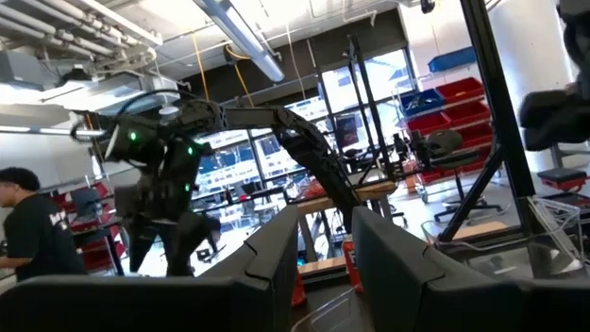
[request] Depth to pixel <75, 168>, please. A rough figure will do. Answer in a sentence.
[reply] Its depth is about 486 cm.
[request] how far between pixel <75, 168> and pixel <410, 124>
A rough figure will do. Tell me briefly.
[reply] Roughly 505 cm.
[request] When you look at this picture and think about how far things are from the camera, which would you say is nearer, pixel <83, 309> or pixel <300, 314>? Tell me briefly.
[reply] Pixel <83, 309>.
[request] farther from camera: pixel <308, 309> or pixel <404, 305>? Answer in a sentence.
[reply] Pixel <308, 309> lies farther out.
